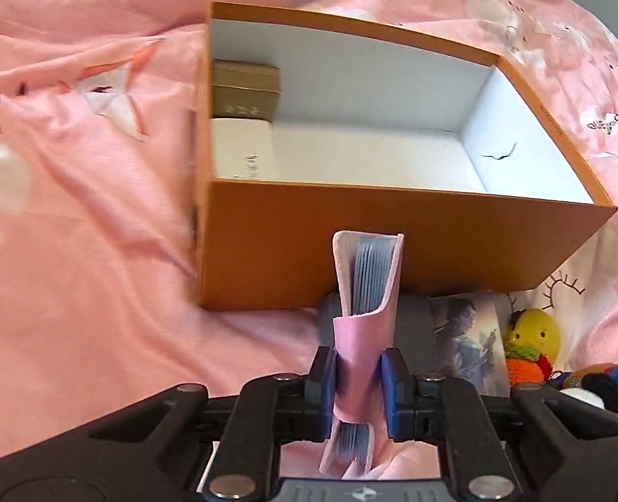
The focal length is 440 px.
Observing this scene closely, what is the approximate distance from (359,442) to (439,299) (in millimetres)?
189

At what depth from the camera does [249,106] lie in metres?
0.35

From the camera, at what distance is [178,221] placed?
0.986 feet

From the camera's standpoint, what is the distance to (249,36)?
1.116 feet

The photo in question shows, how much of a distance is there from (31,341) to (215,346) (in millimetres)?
115

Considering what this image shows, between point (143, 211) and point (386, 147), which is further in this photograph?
point (386, 147)

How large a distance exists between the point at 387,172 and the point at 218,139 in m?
0.16

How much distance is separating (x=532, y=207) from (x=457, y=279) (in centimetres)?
8.2

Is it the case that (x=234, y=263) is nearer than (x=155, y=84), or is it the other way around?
(x=234, y=263)

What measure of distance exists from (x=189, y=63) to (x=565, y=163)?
0.36 metres

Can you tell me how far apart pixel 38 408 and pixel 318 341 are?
18.6 cm

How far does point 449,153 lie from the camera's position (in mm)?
451

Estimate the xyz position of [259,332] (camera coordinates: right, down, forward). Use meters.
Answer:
(-0.033, 0.052, 0.279)

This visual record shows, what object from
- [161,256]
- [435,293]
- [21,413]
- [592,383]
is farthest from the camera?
[435,293]

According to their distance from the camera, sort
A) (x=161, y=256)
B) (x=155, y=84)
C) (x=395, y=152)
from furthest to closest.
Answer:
(x=395, y=152) → (x=155, y=84) → (x=161, y=256)

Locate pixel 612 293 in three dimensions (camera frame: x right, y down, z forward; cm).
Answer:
(28.5, 4.0, 34.3)

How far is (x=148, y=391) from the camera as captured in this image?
0.720 ft

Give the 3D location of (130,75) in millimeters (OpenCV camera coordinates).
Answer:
(-173, -164, 369)

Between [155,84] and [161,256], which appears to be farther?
[155,84]

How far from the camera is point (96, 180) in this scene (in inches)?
11.38

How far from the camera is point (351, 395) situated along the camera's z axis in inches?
5.34

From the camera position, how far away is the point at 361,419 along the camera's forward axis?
5.39 inches

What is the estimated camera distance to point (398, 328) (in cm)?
27.7
